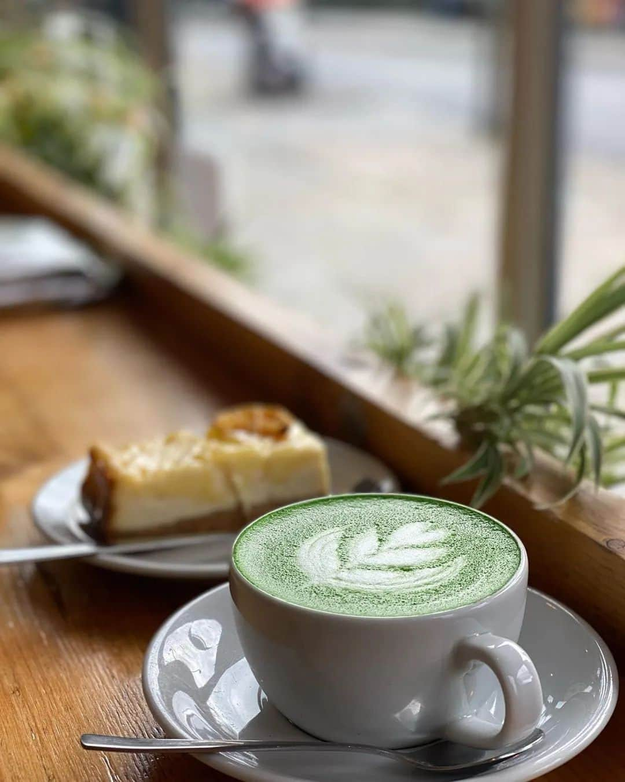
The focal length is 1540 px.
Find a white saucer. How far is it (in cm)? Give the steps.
Location: (185, 560)
Edges: (48, 535), (397, 485)
Size in pixels = sqrt((397 - 48)^2 + (535 - 485)^2) = 353 px
True size: about 15.5 cm
Depth = focal length * true size / size in pixels = 1540 * 15.5 / 353 = 67.6 cm
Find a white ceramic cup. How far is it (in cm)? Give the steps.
Location: (392, 666)
Edges: (246, 654), (539, 680)
Size in pixels = sqrt((539 - 246)^2 + (680 - 654)^2) = 294 px
True size: about 8.9 cm
Depth = focal length * true size / size in pixels = 1540 * 8.9 / 294 = 46.6 cm
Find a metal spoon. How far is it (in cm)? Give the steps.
Location: (412, 756)
Edges: (80, 741), (540, 741)
Size in pixels = 540 - 80 = 460 px
True size: about 14.2 cm
Depth = focal length * true size / size in pixels = 1540 * 14.2 / 460 = 47.5 cm
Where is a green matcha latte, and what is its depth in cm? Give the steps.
Location: (378, 555)
Edges: (232, 553), (519, 558)
Size in pixels = sqrt((519 - 232)^2 + (558 - 553)^2) = 287 px
True size: about 9.2 cm
Depth = focal length * true size / size in pixels = 1540 * 9.2 / 287 = 49.4 cm
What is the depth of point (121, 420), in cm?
86.6
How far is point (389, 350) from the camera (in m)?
0.835
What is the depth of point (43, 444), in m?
0.826
